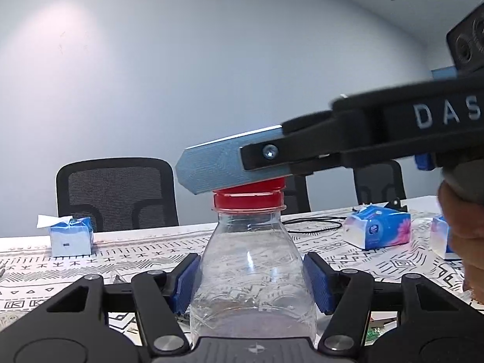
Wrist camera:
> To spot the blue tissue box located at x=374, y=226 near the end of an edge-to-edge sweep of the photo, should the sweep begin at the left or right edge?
left
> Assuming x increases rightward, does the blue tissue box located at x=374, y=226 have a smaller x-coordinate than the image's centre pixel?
no
